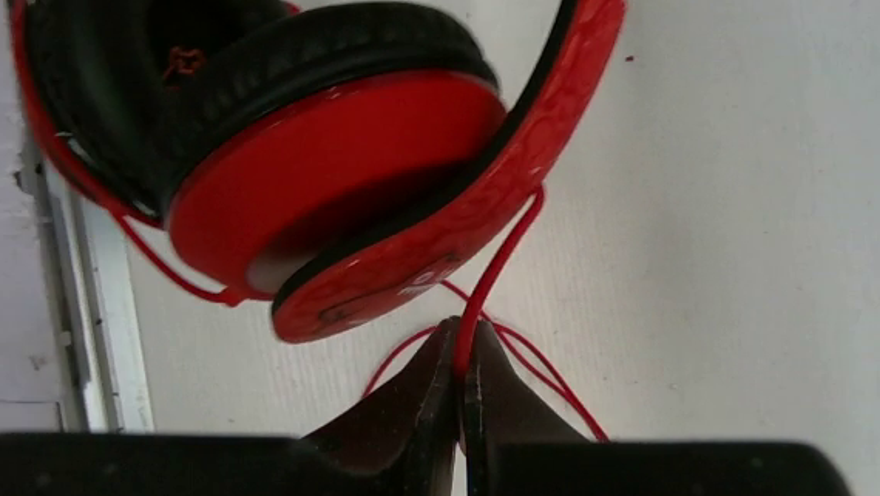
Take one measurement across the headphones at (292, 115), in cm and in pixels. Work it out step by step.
True size ~ 12.8 cm
Edge pixels: (28, 115), (581, 115)
Apparent size = 581 - 28 = 553 px
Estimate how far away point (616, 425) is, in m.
0.337
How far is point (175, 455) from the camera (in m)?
0.033
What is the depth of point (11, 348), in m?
0.318
